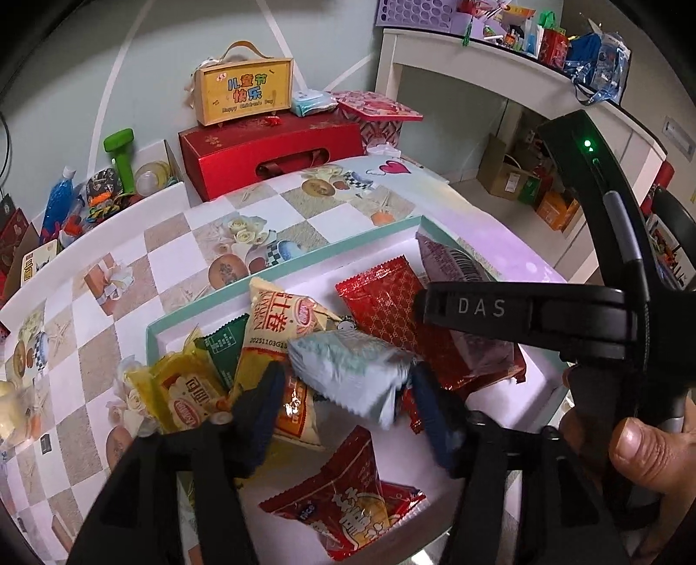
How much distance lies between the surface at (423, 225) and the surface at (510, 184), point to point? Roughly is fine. 151 centimeters
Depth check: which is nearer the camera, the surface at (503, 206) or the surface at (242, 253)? the surface at (242, 253)
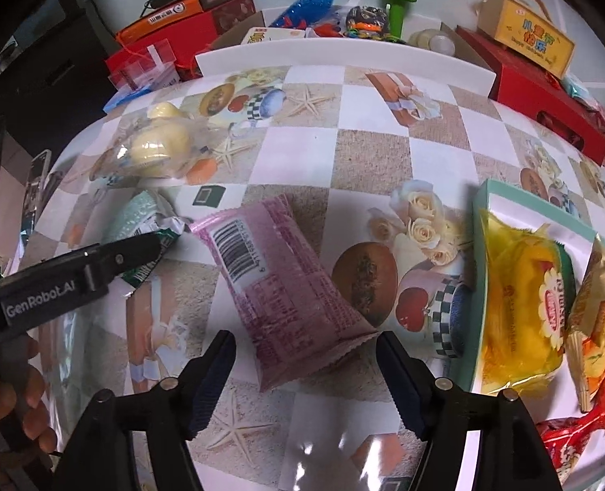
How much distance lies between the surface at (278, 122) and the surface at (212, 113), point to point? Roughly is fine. 8 centimeters
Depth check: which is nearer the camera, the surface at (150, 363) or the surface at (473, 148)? the surface at (150, 363)
